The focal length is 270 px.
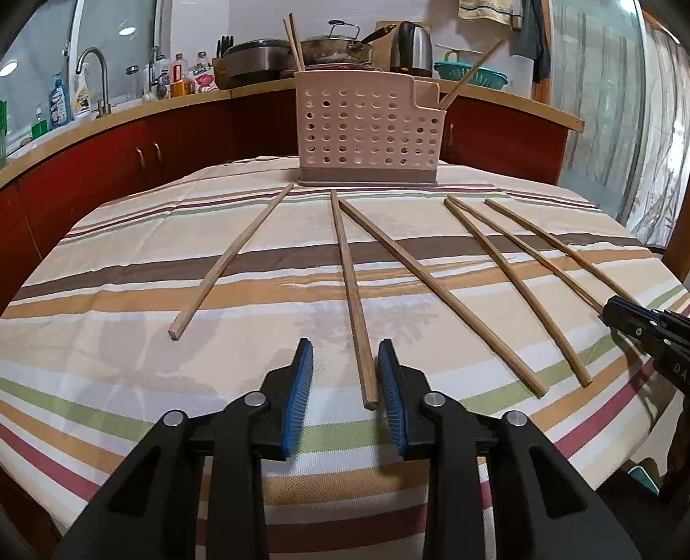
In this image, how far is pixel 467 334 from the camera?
14.0 cm

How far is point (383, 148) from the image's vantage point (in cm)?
29.8

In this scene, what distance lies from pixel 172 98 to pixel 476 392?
0.928m

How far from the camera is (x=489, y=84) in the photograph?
0.683m

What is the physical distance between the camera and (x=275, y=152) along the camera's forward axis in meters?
0.852

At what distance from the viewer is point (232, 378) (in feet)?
0.385

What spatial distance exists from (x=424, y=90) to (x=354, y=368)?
0.358 metres

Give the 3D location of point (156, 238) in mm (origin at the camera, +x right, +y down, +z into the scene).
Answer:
(-190, -43, 227)

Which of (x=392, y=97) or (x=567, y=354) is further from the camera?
(x=392, y=97)

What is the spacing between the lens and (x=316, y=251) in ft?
0.667

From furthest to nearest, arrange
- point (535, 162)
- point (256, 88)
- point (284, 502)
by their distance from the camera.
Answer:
point (256, 88), point (535, 162), point (284, 502)

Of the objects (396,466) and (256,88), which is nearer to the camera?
(396,466)

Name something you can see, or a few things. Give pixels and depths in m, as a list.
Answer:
- perforated utensil caddy (368, 132): 0.285 m

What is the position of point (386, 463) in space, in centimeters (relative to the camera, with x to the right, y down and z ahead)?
(1.6, 7.1, 8.8)

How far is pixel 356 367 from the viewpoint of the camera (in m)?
0.125

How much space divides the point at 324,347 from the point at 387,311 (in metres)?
0.043

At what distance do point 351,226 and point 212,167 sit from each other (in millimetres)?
424

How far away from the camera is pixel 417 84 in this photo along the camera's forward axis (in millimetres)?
293
